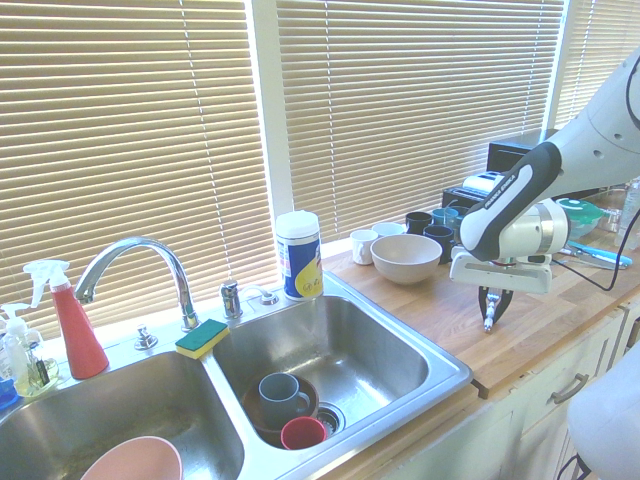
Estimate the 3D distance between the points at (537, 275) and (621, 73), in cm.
46.4
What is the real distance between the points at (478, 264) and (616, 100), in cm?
45.1
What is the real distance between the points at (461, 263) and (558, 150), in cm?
37.3
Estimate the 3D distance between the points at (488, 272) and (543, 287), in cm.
10.8
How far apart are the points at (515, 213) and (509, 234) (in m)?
0.072
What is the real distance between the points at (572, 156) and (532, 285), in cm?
39.0
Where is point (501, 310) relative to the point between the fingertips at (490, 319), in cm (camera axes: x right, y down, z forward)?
1.0, -2.6, -3.2
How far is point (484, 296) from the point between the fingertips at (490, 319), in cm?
7.1
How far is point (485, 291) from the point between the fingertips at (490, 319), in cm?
8.4
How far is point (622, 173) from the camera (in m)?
0.486
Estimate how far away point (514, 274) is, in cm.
82.0
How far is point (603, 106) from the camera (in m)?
0.457
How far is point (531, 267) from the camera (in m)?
0.791
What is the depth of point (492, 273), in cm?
83.6
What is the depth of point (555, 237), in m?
0.661
